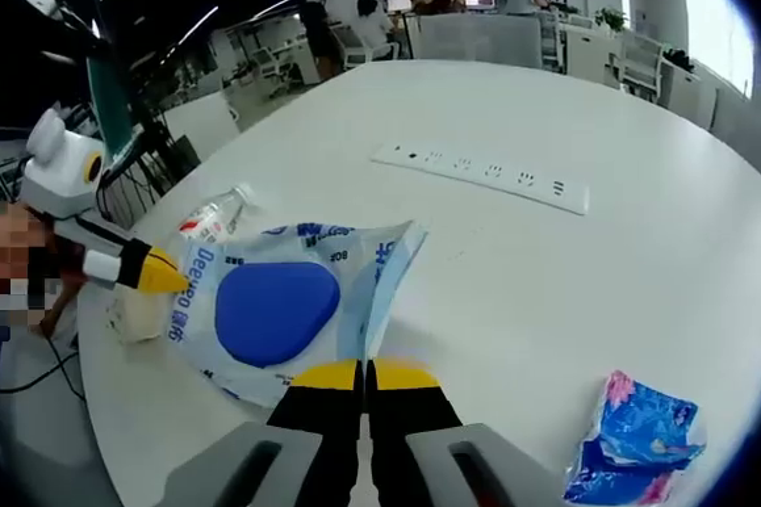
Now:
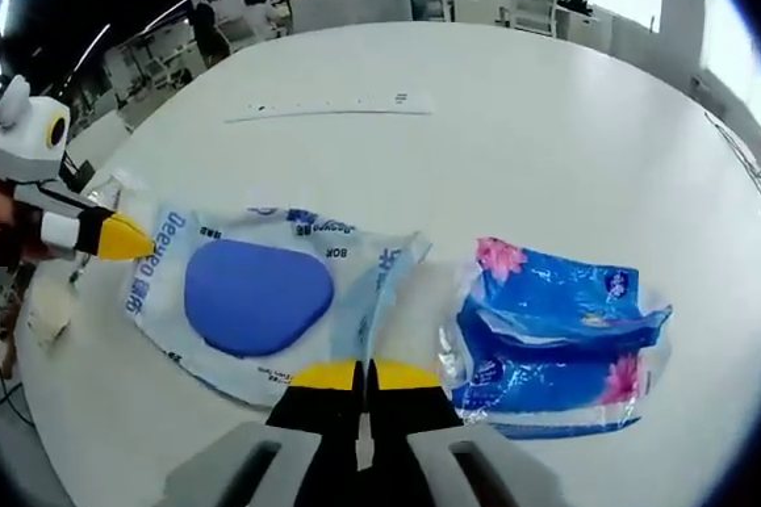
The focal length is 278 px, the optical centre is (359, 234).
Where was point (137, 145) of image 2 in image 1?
[255, 147]
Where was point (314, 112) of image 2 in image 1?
[475, 180]
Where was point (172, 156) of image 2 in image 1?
[306, 181]
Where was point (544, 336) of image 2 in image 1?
[628, 459]
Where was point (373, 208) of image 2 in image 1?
[538, 321]
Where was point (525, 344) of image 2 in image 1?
[615, 463]
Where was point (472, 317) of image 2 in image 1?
[597, 444]
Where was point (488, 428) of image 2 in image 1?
on the gripper
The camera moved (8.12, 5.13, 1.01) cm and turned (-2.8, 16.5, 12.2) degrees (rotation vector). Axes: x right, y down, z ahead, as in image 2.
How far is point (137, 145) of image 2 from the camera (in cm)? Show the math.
Same point in image 1: (255, 147)
Lens distortion: too large to triangulate
Depth ≈ 43.6 cm
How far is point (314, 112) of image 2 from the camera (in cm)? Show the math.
Same point in image 1: (475, 180)
Lens distortion: too large to triangulate
Depth ≈ 30.8 cm
